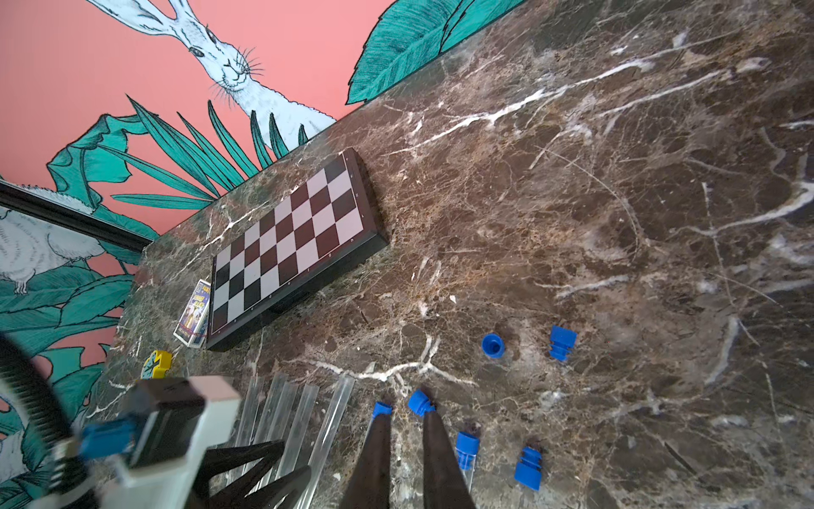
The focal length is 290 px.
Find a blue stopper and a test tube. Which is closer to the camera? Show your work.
Blue stopper: at (564, 338), depth ~ 20.1 cm
Test tube: at (329, 428), depth ~ 27.9 cm
Comparison: 20.1 < 27.9
Closer to the camera: blue stopper
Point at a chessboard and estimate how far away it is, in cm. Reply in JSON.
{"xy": [320, 232], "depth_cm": 34.4}
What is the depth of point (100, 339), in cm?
61.6
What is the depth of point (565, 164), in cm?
25.7
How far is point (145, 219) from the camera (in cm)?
66.1
